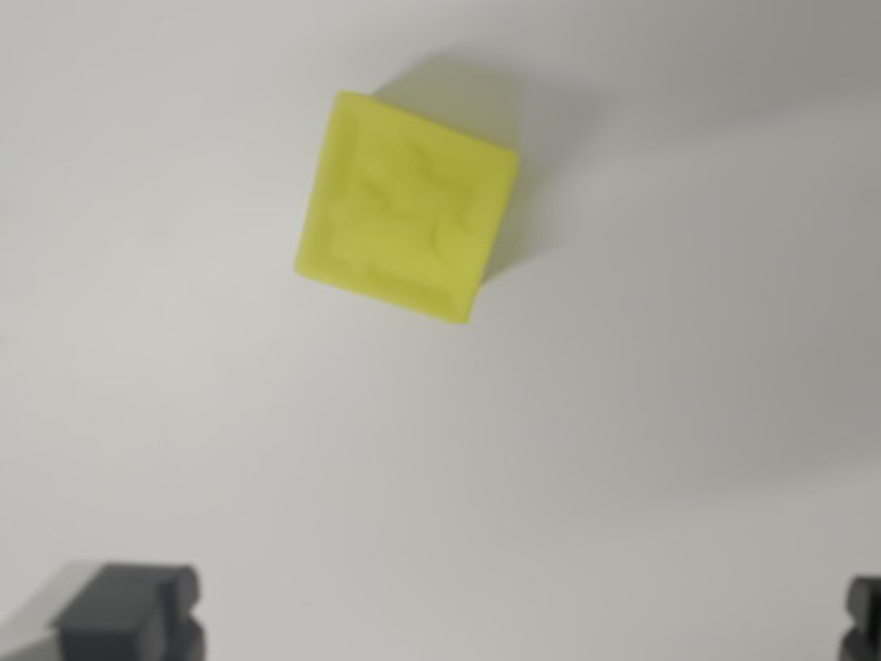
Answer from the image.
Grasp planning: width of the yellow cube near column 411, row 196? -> 53 mm
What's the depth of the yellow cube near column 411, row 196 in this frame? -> 237 mm
